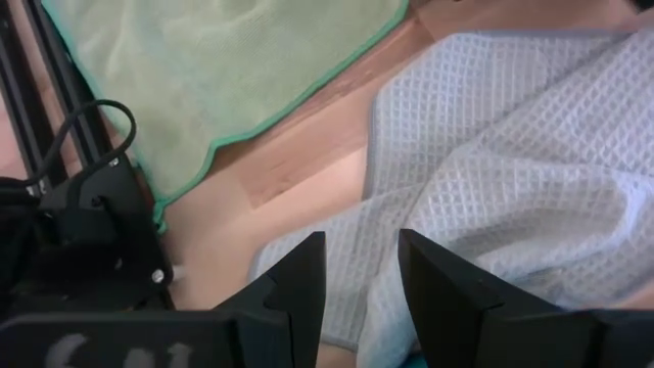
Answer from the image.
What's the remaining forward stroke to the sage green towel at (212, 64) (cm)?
Roughly 22.0 cm.
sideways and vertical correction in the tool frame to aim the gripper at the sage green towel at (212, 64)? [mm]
Left: 118 mm, then up: 58 mm.
